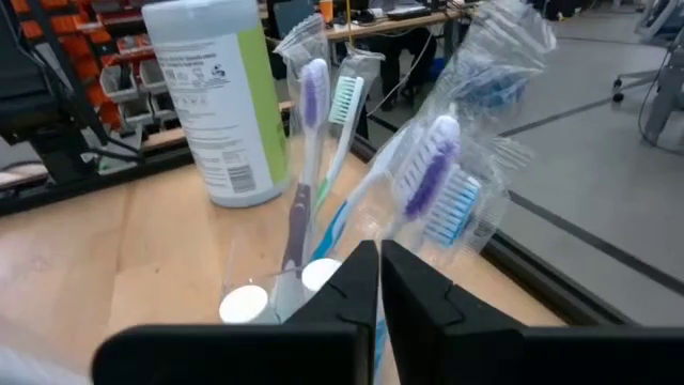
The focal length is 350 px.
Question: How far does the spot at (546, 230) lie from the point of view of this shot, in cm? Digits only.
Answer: 151.9

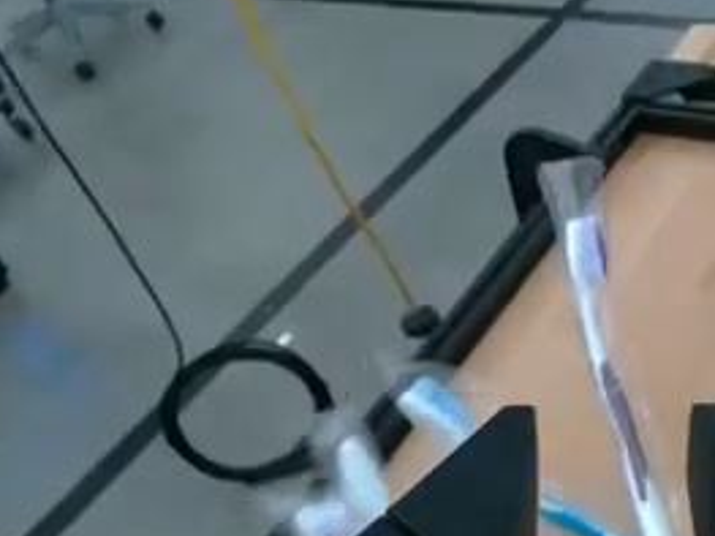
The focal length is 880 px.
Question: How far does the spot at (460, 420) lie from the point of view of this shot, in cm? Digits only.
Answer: 33.0

